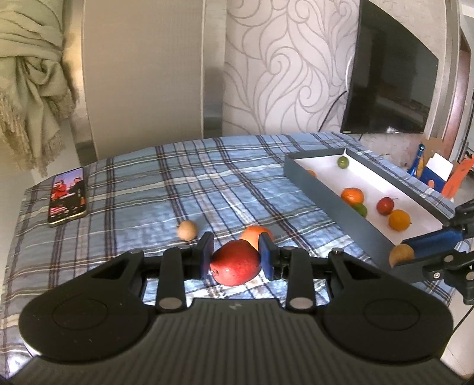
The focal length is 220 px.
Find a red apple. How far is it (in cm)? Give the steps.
Location: (236, 262)
Opposite edges: (213, 275), (257, 250)
Size in the image = sqrt((257 - 213)^2 + (275 - 250)^2) = 51 px
Real size: about 3.2 cm
Depth = focal length * real size / size in the image = 220 * 3.2 / 51 = 13.8 cm
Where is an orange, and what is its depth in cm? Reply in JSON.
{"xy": [399, 219], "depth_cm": 26.6}
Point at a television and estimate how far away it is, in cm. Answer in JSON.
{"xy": [394, 71], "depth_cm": 65.7}
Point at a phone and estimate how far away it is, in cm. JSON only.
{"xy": [68, 203], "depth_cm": 28.8}
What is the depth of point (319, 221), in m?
0.303
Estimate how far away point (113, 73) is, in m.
0.396
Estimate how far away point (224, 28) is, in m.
0.423
